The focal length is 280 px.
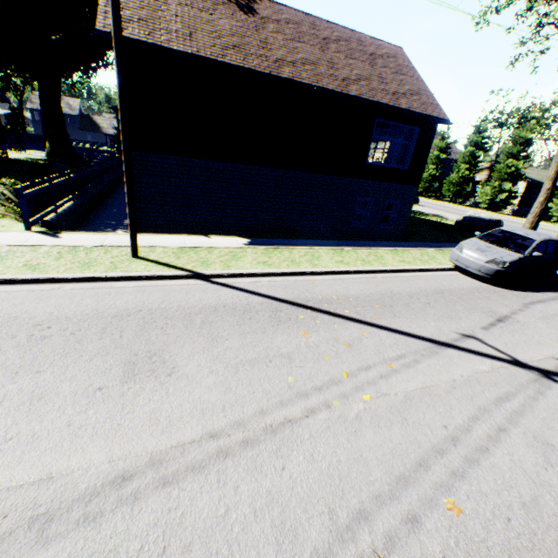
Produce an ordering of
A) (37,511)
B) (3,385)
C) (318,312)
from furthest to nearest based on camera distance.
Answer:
(318,312)
(3,385)
(37,511)

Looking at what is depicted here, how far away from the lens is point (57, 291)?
5.51m

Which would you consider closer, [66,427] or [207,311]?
[66,427]

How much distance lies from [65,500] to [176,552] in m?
1.09

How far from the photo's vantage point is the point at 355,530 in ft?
8.07

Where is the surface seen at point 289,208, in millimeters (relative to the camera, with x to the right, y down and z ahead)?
(504, -3526, 14016)

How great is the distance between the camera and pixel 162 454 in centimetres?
286

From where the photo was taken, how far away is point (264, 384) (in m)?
3.92

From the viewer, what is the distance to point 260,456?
2.97 metres

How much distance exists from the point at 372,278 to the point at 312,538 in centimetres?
697

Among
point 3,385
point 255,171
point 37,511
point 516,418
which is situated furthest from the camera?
point 255,171

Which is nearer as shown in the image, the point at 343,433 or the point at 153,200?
the point at 343,433

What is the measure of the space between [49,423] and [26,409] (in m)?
0.38

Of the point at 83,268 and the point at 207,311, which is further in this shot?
the point at 83,268

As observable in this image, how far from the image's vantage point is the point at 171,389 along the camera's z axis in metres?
3.64

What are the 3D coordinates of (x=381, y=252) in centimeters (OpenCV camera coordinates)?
(402, -104, 1095)

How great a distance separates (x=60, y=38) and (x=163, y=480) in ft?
124

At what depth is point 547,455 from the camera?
342 centimetres

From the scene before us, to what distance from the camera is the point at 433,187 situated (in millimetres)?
45375

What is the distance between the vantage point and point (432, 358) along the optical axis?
5.00 metres

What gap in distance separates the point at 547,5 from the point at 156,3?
26.6 m

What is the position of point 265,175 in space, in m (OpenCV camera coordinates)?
(-0.63, -4.79, 12.93)

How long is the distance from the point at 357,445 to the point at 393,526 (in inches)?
30.4
